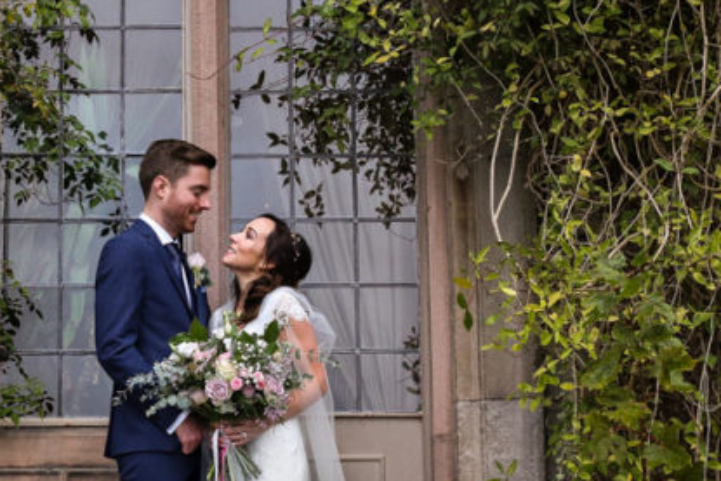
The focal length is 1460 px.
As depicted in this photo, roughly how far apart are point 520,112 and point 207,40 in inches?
49.1

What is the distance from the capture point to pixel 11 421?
208 inches

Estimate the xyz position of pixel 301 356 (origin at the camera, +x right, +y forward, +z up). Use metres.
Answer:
(-0.20, 4.89, -0.39)

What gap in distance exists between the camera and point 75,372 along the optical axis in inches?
214

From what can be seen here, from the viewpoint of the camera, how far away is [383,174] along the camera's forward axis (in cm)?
577

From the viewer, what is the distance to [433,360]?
18.1 ft

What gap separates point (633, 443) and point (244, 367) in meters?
1.32

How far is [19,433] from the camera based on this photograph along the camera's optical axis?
209 inches

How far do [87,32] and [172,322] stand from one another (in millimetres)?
1416

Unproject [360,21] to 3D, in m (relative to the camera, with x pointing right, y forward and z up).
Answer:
(-0.01, 5.45, 0.80)

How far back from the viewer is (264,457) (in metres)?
4.84

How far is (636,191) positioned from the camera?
5242mm

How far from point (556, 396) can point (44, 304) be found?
193 cm

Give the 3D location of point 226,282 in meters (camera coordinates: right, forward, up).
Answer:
(-0.51, 5.52, -0.16)

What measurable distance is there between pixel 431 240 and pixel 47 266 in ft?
4.81

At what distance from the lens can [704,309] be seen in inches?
204

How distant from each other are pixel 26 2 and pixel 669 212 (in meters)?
2.45

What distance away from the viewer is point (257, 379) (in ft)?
15.3
